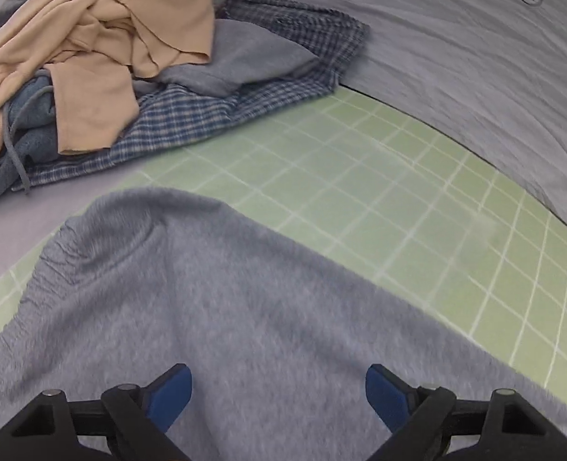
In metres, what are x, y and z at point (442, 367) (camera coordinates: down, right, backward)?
(0.075, 0.092, -0.171)

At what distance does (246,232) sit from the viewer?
0.701ft

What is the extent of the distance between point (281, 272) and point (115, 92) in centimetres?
24.6

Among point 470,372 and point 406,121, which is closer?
point 470,372

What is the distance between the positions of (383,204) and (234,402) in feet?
0.618

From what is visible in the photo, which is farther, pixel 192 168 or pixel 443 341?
pixel 192 168

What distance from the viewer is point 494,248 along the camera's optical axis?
249mm

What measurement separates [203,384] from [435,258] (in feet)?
0.596

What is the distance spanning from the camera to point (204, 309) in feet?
0.583

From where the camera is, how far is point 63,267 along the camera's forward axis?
0.189m

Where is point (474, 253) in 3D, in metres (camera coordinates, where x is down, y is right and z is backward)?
(0.013, 0.151, -0.242)

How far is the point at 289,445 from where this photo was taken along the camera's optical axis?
0.441ft

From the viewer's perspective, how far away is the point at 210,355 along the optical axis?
0.525 ft

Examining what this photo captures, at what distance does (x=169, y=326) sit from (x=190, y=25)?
325 mm

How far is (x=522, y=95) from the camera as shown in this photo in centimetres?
28.4

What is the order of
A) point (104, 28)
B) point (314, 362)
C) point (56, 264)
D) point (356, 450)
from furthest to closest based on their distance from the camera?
1. point (104, 28)
2. point (56, 264)
3. point (314, 362)
4. point (356, 450)

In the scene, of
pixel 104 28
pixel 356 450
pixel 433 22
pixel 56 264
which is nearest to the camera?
pixel 356 450

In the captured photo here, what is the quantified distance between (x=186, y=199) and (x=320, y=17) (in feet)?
1.061

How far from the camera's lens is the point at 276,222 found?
0.805 ft

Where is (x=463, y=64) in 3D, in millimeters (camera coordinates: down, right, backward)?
(-193, 197, -315)

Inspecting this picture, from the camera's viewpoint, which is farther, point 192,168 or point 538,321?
point 192,168

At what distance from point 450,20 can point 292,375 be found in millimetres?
384

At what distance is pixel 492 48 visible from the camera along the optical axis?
283 mm
